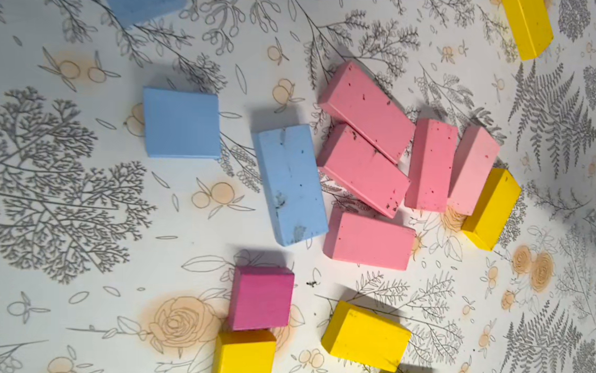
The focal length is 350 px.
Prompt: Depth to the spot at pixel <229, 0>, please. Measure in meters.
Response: 0.197 m

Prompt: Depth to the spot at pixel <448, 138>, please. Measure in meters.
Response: 0.236 m

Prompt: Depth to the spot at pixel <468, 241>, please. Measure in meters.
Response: 0.272 m

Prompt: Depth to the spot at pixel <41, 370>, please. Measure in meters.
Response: 0.182 m

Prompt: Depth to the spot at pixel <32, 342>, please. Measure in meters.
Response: 0.181 m

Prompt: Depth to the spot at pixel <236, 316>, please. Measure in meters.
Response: 0.195 m

